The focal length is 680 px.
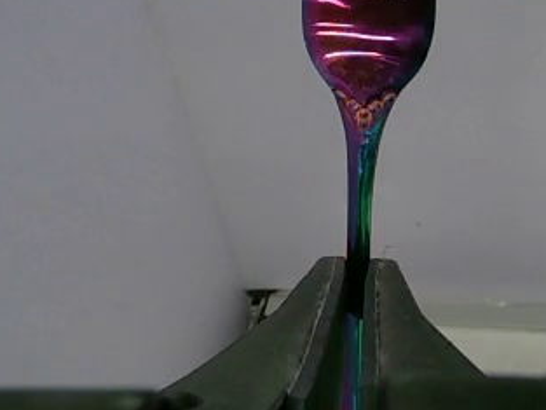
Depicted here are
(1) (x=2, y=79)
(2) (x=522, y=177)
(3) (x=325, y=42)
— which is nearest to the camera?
(3) (x=325, y=42)

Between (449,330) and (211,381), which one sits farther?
(449,330)

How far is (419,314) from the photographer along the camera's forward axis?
106 mm

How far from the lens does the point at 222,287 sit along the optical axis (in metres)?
0.52

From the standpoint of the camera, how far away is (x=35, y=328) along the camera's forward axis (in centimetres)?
31.6

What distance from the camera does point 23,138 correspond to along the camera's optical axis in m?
0.31

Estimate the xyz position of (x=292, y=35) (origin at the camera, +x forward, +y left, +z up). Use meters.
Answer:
(0.386, -0.012, 0.095)

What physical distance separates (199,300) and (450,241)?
0.18 meters

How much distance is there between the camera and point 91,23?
352mm

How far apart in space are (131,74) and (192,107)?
60 millimetres

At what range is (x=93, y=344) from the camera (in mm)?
359

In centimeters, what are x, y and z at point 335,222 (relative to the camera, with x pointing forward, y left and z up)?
(47.8, -4.5, -1.2)

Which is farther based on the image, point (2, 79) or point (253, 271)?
point (253, 271)

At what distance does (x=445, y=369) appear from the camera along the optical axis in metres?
0.08

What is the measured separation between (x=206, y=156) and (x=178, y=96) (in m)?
0.05

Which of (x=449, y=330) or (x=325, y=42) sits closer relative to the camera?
(x=325, y=42)

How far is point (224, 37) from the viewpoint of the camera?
1.305 ft

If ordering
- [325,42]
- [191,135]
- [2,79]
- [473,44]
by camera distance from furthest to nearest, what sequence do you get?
[191,135] → [473,44] → [2,79] → [325,42]

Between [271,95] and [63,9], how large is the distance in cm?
13.1

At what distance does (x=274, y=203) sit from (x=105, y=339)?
157 mm

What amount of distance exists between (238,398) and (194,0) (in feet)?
1.12

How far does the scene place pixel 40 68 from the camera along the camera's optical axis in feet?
1.04

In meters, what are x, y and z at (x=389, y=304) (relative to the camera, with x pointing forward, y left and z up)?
(0.111, -0.019, -0.016)
